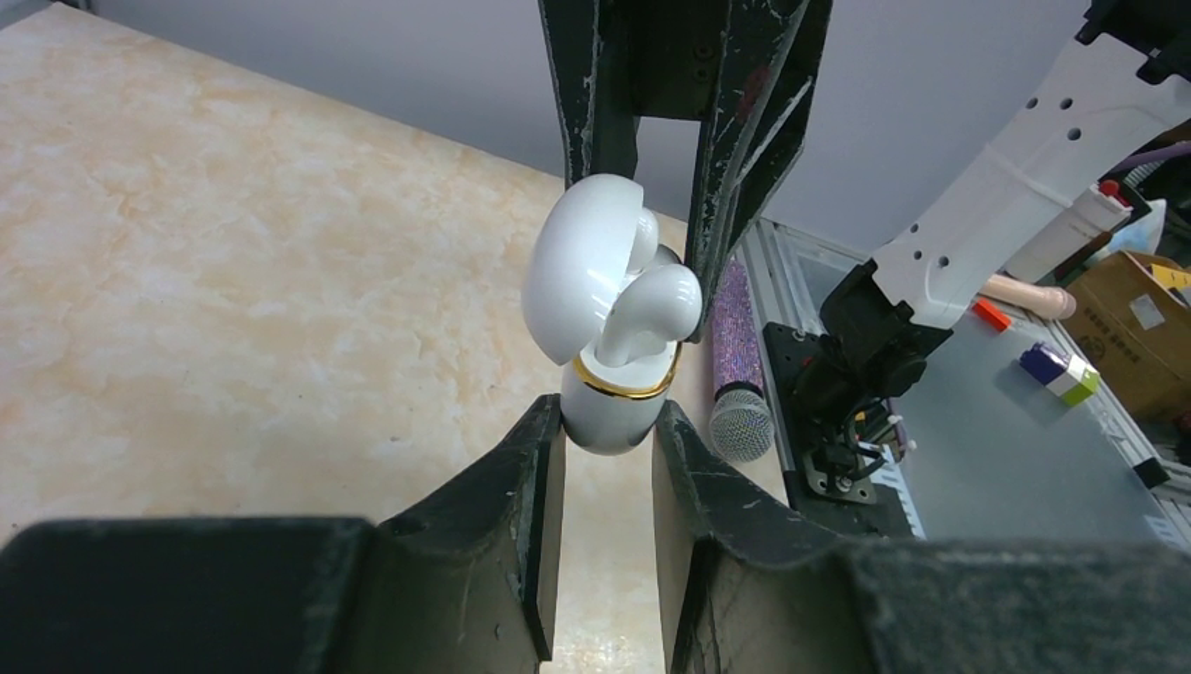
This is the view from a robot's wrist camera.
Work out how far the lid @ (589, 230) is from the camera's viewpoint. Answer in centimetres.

I'd say 12.2 cm.

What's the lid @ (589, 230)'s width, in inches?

About 0.7 in.

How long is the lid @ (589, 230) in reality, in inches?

Best guess, 1.6 in.

